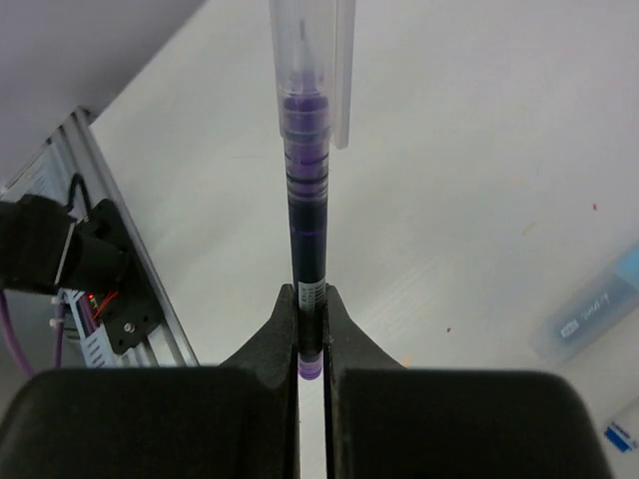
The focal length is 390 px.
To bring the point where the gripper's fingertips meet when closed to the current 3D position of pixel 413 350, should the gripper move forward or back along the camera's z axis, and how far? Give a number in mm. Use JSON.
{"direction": "forward", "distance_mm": 154}

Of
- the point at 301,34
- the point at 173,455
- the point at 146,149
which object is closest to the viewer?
the point at 173,455

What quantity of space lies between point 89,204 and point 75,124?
16.6 cm

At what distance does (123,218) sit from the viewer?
1.573 feet

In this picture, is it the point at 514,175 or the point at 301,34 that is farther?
the point at 514,175

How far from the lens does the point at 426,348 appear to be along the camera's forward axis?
0.300 meters

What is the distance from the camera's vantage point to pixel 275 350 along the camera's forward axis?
86mm

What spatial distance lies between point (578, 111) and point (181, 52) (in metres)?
0.485

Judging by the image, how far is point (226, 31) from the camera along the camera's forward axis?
0.508 m

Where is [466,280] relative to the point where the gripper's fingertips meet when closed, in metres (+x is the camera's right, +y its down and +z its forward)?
(0.117, 0.011, 0.152)

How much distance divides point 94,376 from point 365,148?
35.8 centimetres

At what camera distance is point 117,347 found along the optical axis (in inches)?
16.48

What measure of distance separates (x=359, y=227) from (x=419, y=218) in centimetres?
5.3

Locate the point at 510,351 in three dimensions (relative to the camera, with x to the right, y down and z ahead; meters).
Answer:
(0.138, 0.079, 0.276)

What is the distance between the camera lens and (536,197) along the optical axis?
11.69 inches

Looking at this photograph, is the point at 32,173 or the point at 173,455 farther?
the point at 32,173

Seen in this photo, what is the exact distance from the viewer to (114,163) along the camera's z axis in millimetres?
531

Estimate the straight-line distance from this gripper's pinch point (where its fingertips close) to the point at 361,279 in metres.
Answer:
0.192

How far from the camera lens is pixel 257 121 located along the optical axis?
440mm

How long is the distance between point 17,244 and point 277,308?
12.80 inches

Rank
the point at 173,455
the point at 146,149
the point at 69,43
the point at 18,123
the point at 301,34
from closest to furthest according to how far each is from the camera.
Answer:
the point at 173,455 < the point at 301,34 < the point at 146,149 < the point at 69,43 < the point at 18,123

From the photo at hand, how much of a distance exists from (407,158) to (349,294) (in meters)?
0.133

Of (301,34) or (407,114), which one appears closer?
(301,34)

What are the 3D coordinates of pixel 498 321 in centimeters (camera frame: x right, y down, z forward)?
(13.3, 6.0, 28.4)

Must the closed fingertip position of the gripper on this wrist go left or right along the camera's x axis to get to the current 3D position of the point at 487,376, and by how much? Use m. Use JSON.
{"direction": "right", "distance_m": 0.017}

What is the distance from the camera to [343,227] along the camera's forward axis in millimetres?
358

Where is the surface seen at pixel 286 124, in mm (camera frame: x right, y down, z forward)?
(-6, -23, 78)
